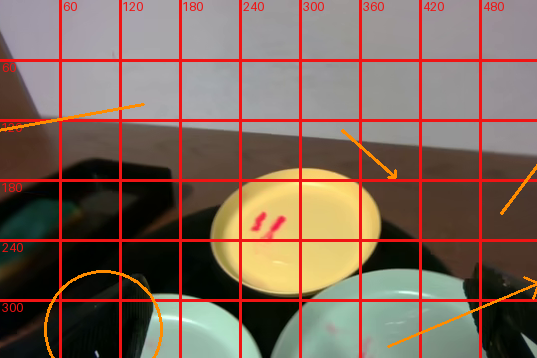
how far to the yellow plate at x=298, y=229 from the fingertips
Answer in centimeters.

27.3 cm

